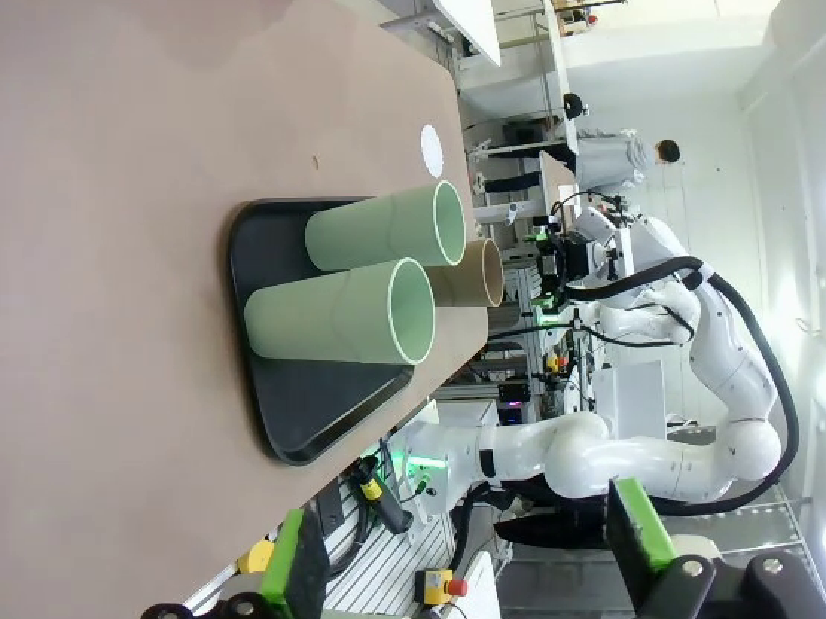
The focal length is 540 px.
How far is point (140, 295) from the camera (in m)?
0.353
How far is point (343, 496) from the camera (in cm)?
83.5
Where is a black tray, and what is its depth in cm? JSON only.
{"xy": [308, 402], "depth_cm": 56.0}
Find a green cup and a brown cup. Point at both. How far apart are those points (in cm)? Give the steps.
Green cup: pixel (414, 223), depth ≈ 51.8 cm
Brown cup: pixel (471, 283), depth ≈ 70.8 cm
Offset in the image plane ≈ 7.6 cm
Depth offset = 70.8 - 51.8 = 19.0 cm
Straight-line distance = sqrt(offset in the image plane^2 + depth offset^2) = sqrt(7.6^2 + 19.0^2) = 20.5 cm
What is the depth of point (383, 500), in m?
0.880
